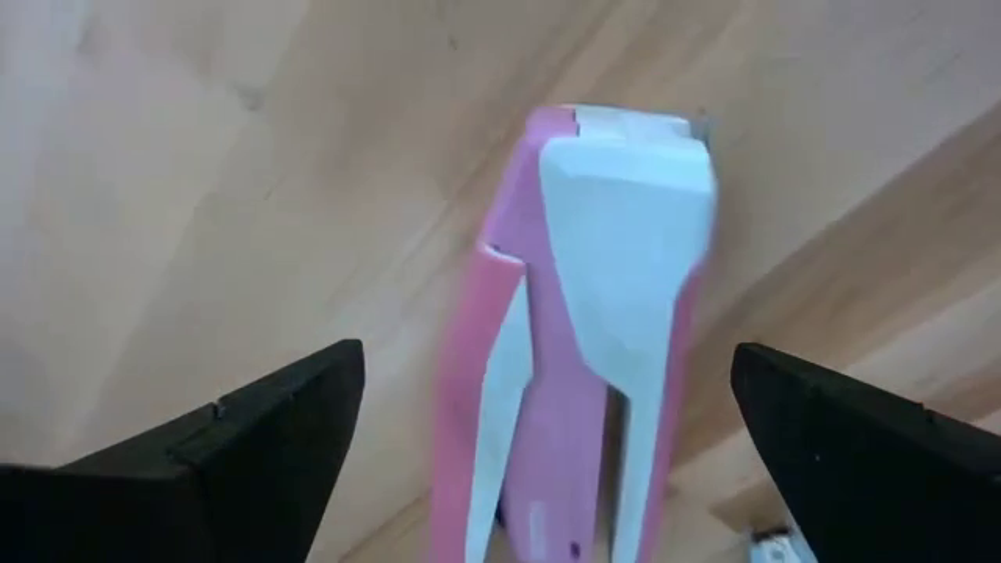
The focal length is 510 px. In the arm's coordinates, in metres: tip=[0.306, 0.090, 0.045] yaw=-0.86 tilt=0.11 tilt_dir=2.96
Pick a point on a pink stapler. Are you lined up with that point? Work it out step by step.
Pink stapler: pixel (568, 329)
Going straight down, the gripper lands at: (551, 338)
Offset right in the picture: about 0.004 m
Offset up in the picture: about 0.003 m
Picture right, in the arm's axes = (cos(yaw), sin(yaw)) = (cos(-0.86), sin(-0.86)) = (0.652, -0.758)
Picture up, in the arm's axes = (-sin(yaw), cos(yaw)) = (0.758, 0.652)
Move = offset right * picture right + offset up * picture up = 0.004 * (0.652, -0.758) + 0.003 * (0.758, 0.652) = (0.005, -0.001) m
Target = tip + move = (0.306, 0.090) + (0.005, -0.001) = (0.311, 0.089) m
Distance to move = sqrt(0.005^2 + (-0.001)^2) = 0.005 m
Lined up (within 0.02 m)? 0.005 < 0.02, so yes
